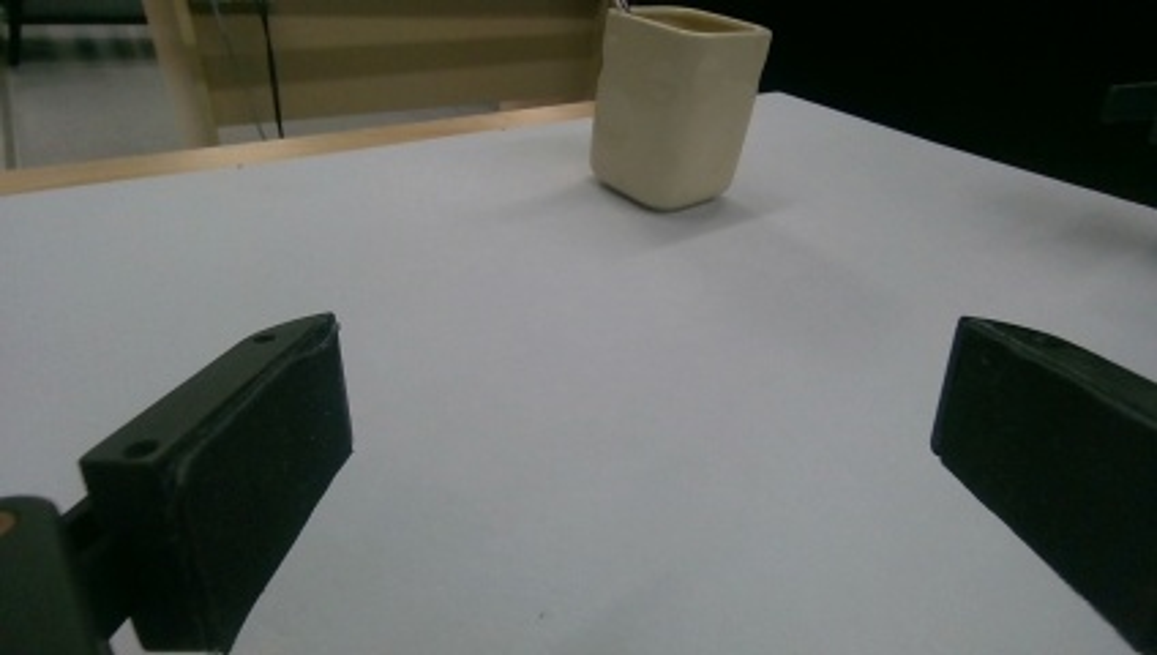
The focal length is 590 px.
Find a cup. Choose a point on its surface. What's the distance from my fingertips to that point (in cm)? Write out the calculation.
Where the fingertips would meet: pixel (631, 338), depth ~ 11.2 cm
Cup: pixel (686, 55), depth ~ 32.3 cm
Ahead = object depth - fingertip depth = 32.3 - 11.2 = 21.1 cm
Right of the fingertips ~ 4.9 cm
Down from the fingertips ~ -15.1 cm
Straight-line distance = sqrt(ahead**2 + right**2 + down**2) = sqrt(21.1**2 + 4.9**2 + (-15.1)**2) = 26.4 cm
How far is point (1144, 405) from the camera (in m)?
0.063
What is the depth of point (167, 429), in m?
0.060
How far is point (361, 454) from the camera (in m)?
0.200
